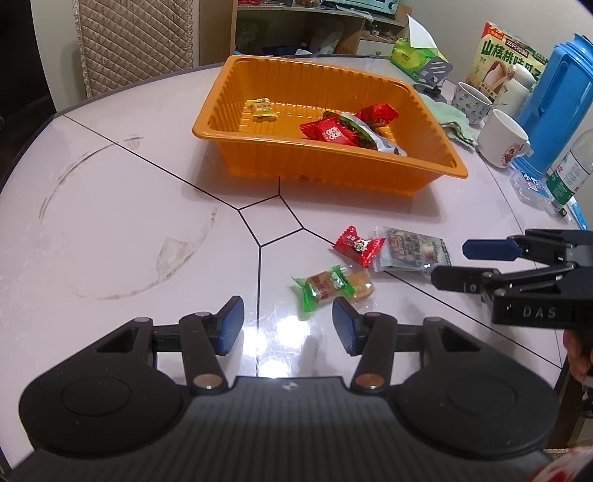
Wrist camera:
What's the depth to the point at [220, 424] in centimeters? about 4.5 cm
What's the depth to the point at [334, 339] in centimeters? about 20.2 cm
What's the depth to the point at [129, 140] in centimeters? about 29.6 cm
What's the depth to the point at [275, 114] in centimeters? about 34.1 cm
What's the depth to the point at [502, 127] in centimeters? about 33.5 cm
